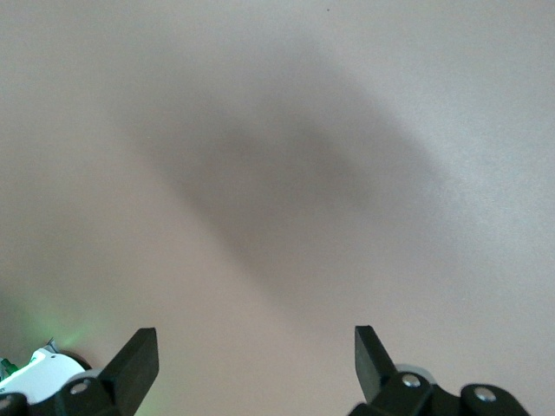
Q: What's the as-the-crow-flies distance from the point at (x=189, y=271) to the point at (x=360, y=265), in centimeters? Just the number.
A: 18.0
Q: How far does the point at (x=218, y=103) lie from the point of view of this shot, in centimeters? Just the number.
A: 30.7
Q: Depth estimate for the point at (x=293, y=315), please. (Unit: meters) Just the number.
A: 0.320
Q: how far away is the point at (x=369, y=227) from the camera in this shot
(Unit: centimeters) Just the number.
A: 27.8
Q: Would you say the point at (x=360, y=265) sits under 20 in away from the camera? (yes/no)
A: yes
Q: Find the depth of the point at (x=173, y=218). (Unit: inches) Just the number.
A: 13.9
